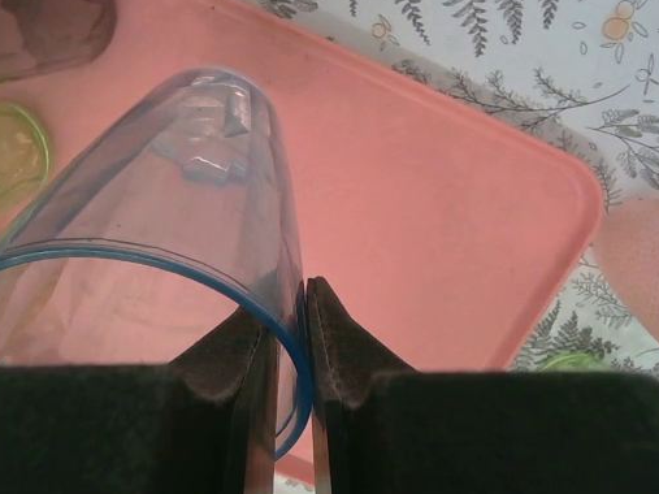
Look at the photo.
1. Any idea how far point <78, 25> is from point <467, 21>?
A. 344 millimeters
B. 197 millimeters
B.
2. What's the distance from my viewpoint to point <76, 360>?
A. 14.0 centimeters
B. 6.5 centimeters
A.
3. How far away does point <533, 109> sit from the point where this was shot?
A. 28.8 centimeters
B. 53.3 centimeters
A.
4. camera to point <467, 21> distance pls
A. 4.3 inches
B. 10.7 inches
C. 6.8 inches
B.
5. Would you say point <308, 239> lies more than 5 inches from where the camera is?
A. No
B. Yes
B.
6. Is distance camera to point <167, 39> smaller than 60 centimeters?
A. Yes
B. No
A.
